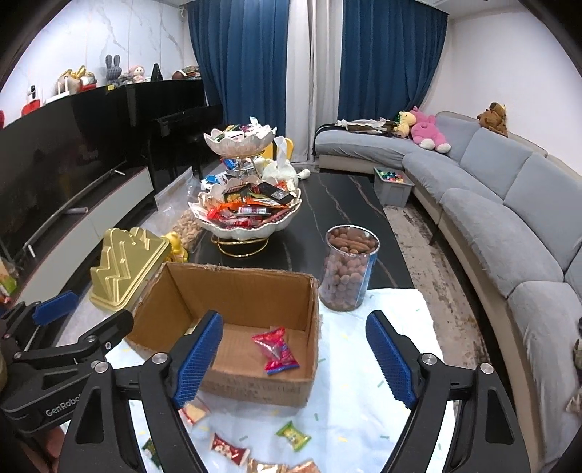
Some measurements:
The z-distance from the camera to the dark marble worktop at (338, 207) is 0.75 m.
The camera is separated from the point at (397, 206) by 1.60 m.
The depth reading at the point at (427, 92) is 1.84 m.
